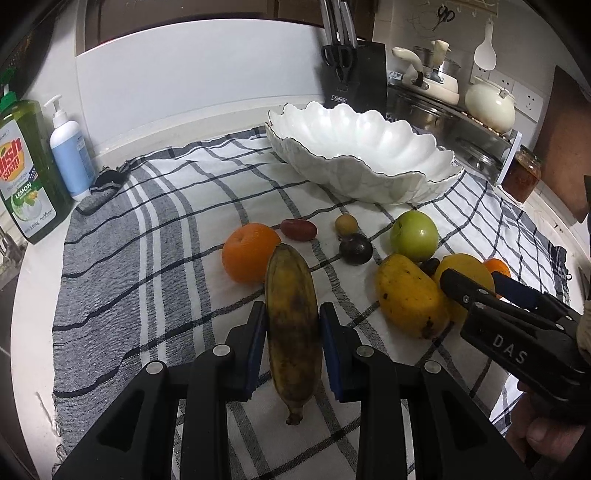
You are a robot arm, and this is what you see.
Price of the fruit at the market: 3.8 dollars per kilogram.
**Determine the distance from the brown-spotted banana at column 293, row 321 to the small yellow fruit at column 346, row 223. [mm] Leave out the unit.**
131

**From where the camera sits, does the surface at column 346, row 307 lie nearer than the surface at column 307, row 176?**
yes

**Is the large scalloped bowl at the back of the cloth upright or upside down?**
The scalloped bowl is upright.

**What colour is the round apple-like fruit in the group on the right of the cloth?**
The apple-like fruit is green.

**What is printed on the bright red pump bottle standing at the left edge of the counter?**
The pump bottle is blue and white, not red.

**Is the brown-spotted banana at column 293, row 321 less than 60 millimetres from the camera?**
no

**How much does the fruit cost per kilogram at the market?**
The fruit costs 3.8 dollars per kilogram.

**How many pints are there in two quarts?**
Four pints.

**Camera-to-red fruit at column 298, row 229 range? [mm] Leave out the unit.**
205

